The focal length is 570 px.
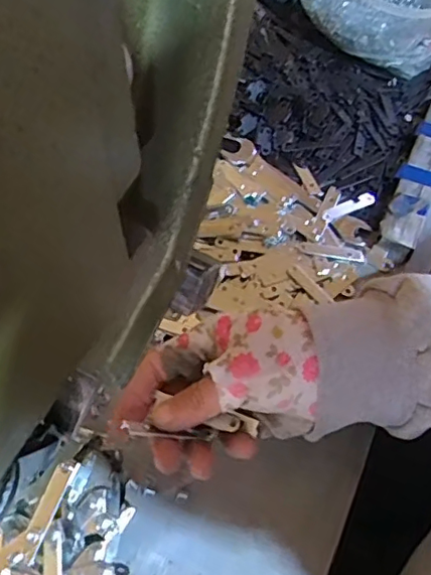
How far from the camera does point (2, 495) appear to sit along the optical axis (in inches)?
6.93

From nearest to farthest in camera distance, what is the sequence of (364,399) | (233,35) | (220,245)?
(233,35), (364,399), (220,245)

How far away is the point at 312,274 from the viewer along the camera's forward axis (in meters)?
0.44

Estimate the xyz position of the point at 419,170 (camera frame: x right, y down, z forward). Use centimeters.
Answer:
(17.0, -9.8, 47.4)

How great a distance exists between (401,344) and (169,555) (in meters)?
0.18

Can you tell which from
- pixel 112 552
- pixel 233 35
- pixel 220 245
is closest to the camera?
pixel 233 35

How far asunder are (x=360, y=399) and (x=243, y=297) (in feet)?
0.43

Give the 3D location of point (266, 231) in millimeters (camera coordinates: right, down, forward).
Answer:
(40, -45, 449)

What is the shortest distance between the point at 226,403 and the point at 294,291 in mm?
143

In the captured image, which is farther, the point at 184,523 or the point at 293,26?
the point at 293,26

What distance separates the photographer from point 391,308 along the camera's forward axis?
32.2cm

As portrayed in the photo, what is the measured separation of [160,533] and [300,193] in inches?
10.75

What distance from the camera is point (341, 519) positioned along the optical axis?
1.207ft

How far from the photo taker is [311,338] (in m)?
0.31

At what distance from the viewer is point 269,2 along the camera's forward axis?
59.1cm

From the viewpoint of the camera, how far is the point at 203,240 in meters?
0.45

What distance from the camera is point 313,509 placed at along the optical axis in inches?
14.64

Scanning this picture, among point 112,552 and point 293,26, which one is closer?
point 112,552

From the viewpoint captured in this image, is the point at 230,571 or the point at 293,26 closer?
the point at 230,571

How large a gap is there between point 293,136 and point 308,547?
0.32m

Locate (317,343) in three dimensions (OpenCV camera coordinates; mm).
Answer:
(54, 29, 309)

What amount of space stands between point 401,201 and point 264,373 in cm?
22.4

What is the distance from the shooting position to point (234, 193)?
1.536 ft
